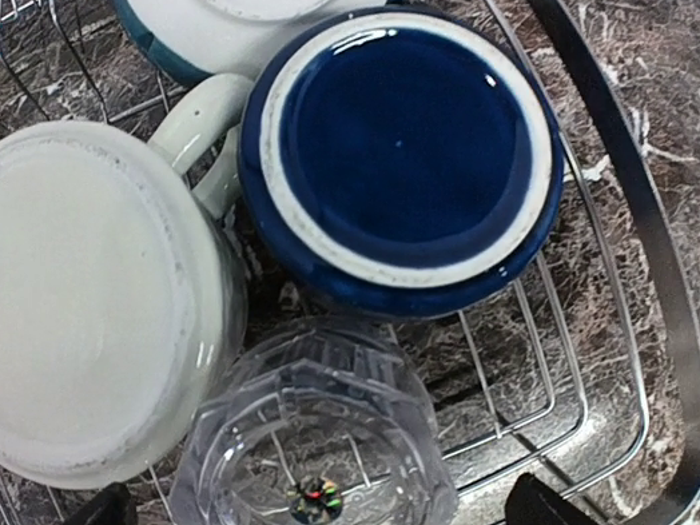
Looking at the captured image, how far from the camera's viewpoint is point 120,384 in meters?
0.10

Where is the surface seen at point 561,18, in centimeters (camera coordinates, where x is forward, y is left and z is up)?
(11.0, -6.2, 6.9)

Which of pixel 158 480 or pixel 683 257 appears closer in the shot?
pixel 158 480

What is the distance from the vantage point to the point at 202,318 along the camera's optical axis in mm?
102

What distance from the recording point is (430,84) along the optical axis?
0.348 ft

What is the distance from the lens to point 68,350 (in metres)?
0.10

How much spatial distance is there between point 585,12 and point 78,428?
0.32 metres

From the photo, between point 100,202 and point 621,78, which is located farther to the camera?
point 621,78

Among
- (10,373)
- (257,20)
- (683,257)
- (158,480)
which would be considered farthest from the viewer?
(683,257)

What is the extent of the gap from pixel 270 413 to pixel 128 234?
0.05m

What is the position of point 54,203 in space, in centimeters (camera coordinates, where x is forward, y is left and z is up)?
(9.8, 7.4, 1.5)

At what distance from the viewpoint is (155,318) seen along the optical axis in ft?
0.32

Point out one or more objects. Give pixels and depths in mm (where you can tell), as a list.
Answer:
- upturned cream mug (70, 306): 97 mm
- upturned dark blue mug (401, 159): 105 mm
- clear glass (317, 466)

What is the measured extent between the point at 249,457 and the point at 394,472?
0.03m

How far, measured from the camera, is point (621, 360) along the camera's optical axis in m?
0.21

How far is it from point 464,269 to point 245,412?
0.189ft

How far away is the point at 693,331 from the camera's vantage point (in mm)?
100

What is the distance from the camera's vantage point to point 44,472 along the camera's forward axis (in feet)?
0.31
